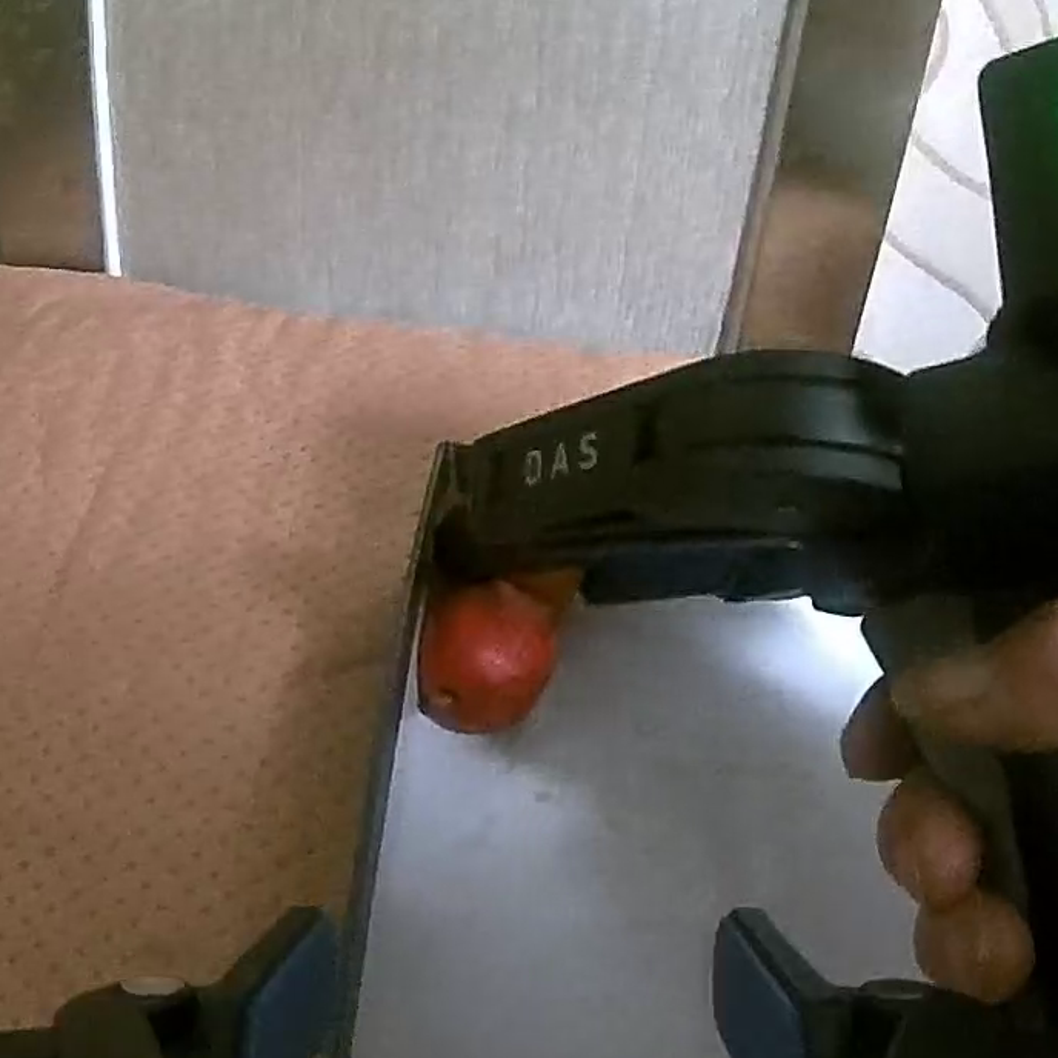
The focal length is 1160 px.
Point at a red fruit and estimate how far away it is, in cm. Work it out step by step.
Position in the image: (491, 635)
Opposite edges: (487, 583), (487, 732)
Size in pixels = 732 − 583 = 149 px
Actual size ≈ 3.4 cm
Depth = focal length × actual size / size in pixels = 1160 × 3.4 / 149 = 26.5 cm
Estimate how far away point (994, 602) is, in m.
0.163
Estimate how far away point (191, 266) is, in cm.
46.5
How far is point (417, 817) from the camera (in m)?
0.256
